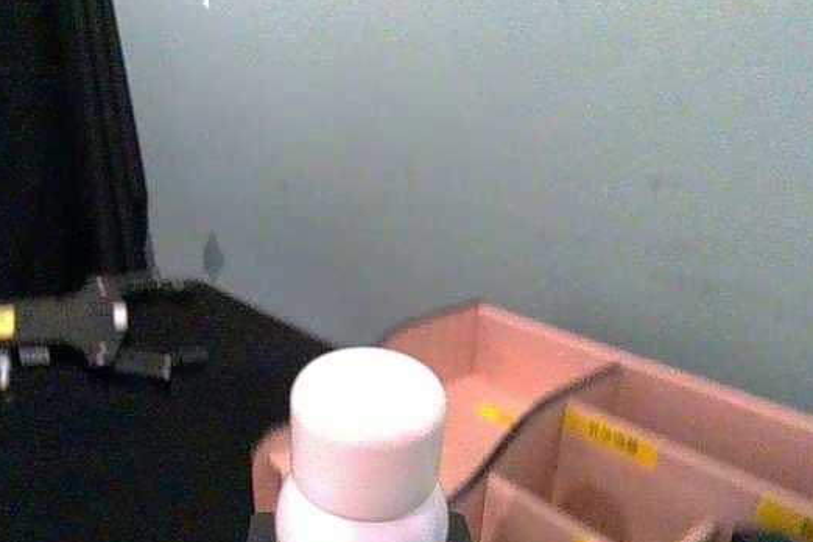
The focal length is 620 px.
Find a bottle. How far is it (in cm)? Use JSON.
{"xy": [362, 508], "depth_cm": 12.2}
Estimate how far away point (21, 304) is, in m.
0.42
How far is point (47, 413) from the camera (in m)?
0.57
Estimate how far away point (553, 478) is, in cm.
33.7
